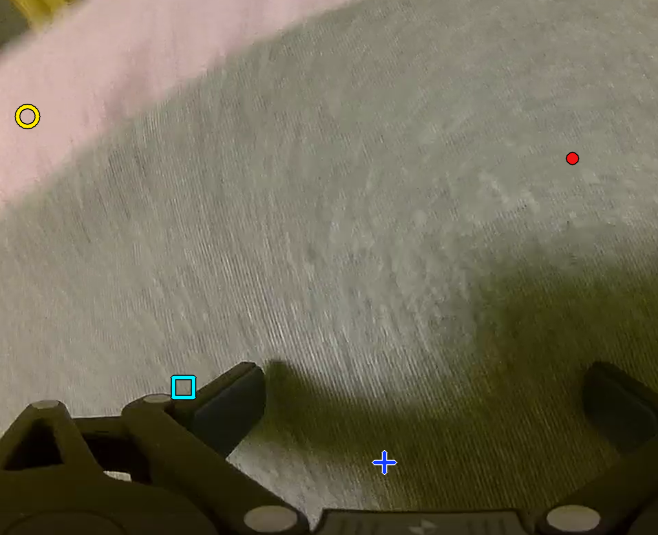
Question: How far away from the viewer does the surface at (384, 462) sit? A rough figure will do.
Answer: 139 mm.

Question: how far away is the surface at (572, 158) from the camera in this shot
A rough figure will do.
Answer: 151 mm.

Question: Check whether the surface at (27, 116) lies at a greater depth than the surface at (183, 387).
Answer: Yes.

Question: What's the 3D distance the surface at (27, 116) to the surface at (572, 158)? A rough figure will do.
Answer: 309 mm.

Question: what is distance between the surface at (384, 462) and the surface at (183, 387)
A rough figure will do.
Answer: 70 mm.

